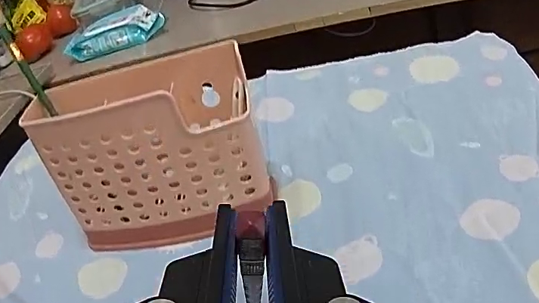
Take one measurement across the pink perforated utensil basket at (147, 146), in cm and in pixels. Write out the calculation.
True size ≈ 16.1 cm
Edge pixels: (124, 67), (168, 244)
Size in pixels = √((168 - 124)² + (244 - 67)²) = 182 px
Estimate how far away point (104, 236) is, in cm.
40.8
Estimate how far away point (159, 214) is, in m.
0.392
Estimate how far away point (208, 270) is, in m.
0.089
